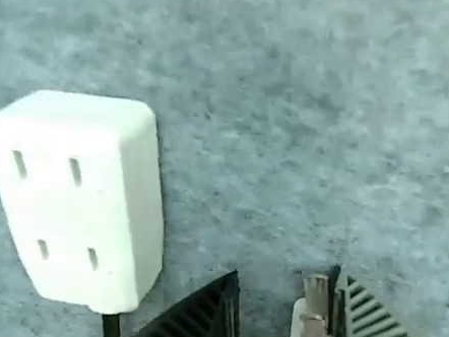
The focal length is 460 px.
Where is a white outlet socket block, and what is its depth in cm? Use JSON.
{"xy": [74, 160], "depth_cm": 9.1}
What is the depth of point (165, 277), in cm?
13.1
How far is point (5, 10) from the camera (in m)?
0.094
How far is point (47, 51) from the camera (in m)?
0.098
